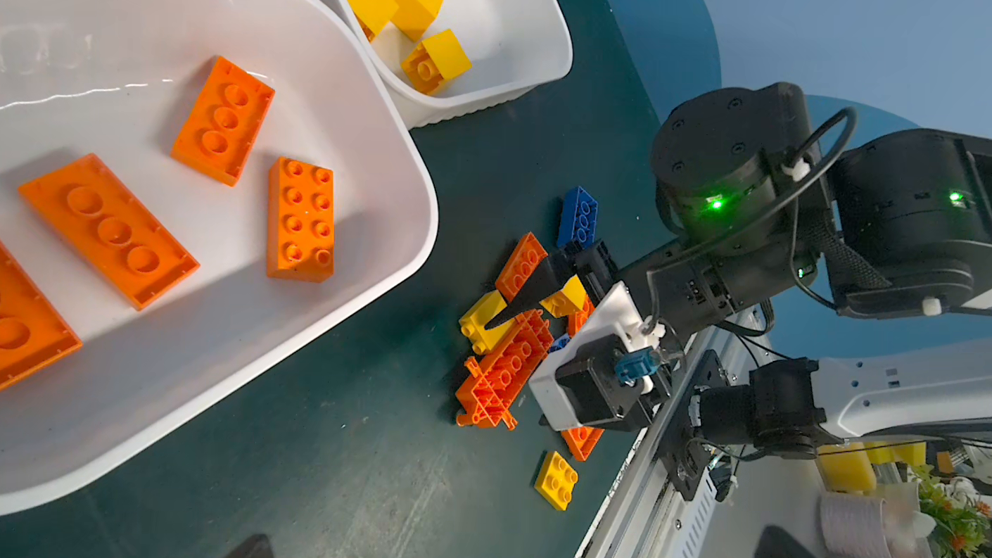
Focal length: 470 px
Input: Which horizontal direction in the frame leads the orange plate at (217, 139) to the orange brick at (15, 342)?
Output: Left.
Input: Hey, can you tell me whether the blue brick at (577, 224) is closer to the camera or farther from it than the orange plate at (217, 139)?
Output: Farther.
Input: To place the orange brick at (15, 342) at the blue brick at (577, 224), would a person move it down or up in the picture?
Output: Up.
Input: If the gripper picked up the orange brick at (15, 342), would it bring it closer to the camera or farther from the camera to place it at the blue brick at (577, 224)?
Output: Farther.
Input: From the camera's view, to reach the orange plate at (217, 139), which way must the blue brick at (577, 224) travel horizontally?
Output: Left.
